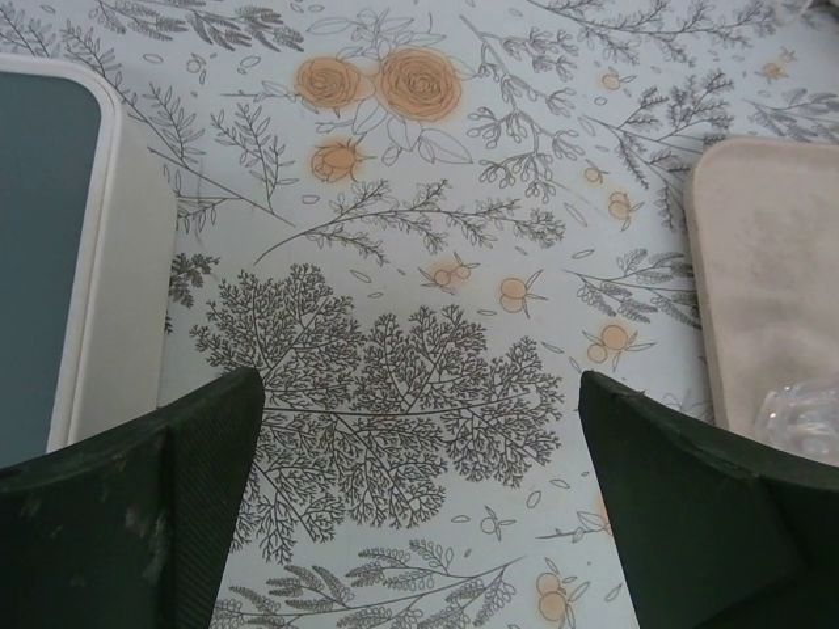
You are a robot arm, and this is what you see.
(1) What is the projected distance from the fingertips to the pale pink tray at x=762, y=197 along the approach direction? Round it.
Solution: 12 centimetres
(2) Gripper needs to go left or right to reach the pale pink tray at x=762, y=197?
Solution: Right
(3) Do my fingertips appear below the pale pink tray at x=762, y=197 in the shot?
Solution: Yes
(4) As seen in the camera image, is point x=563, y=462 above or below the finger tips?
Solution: Below
